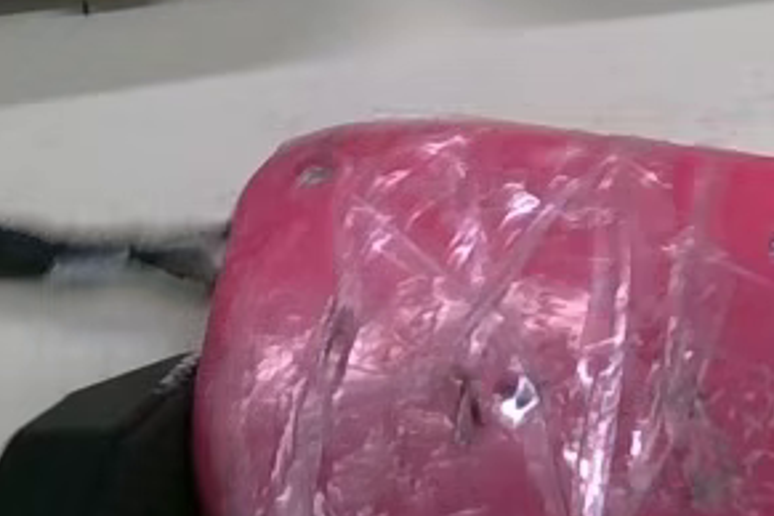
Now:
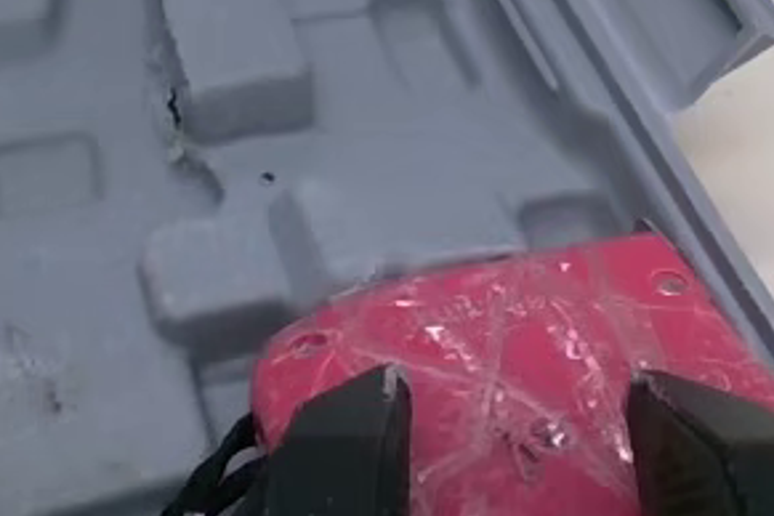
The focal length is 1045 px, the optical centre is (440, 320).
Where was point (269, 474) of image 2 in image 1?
on the gripper
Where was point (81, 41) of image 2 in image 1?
out of view
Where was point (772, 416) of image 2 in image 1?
on the gripper
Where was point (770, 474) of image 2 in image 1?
on the gripper
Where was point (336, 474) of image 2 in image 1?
on the gripper
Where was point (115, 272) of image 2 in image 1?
out of view
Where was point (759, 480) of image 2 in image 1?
on the gripper
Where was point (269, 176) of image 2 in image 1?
out of view
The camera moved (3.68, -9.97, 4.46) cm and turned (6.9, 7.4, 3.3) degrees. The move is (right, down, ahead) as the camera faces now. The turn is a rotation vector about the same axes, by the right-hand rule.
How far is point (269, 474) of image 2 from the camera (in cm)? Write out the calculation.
Match in image 1: it moves with the camera, so can't triangulate
Depth by eye ≈ 7.5 cm
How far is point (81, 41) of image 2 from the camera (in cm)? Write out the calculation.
Match in image 1: out of view, so can't triangulate
Depth by eye ≈ 16.0 cm
